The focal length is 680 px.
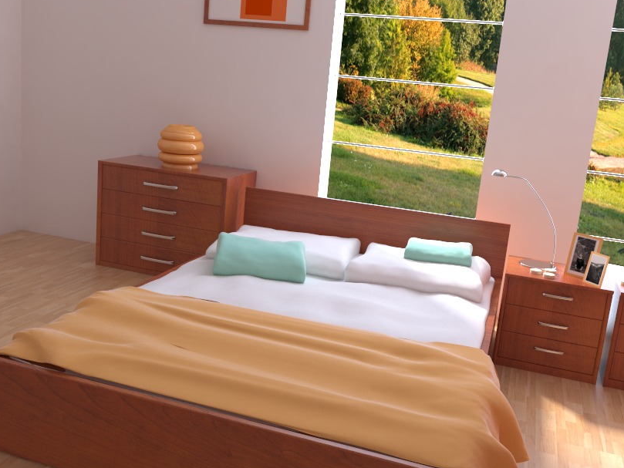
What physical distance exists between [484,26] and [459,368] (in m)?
4.03

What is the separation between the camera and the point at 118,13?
413 cm

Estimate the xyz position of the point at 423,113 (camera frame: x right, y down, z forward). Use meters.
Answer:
(0.93, -1.01, 5.72)

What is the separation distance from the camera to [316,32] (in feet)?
12.4

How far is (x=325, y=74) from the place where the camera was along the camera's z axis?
380cm

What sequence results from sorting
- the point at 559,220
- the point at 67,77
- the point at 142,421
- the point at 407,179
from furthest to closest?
the point at 407,179 → the point at 67,77 → the point at 559,220 → the point at 142,421

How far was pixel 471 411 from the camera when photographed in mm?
1889

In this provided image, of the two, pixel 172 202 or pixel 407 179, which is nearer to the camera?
pixel 172 202

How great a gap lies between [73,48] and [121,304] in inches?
97.9

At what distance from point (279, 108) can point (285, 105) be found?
0.04 meters

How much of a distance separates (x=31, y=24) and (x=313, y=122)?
6.54 feet

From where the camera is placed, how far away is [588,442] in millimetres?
2470

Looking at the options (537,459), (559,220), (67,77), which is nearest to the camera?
(537,459)

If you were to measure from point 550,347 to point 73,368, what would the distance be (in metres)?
2.02

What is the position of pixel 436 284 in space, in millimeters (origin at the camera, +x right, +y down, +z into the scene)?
(539, 217, 2983)

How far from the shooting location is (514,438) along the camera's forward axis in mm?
2042

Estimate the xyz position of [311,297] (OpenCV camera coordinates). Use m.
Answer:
(0.00, 0.26, 2.75)

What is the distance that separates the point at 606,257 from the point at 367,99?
324 cm

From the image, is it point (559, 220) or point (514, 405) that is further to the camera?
point (559, 220)

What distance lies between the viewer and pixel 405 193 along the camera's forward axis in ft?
19.3

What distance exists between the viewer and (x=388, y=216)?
11.8ft

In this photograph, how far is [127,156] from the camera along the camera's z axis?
4.13m

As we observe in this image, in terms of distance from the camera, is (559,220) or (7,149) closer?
(559,220)
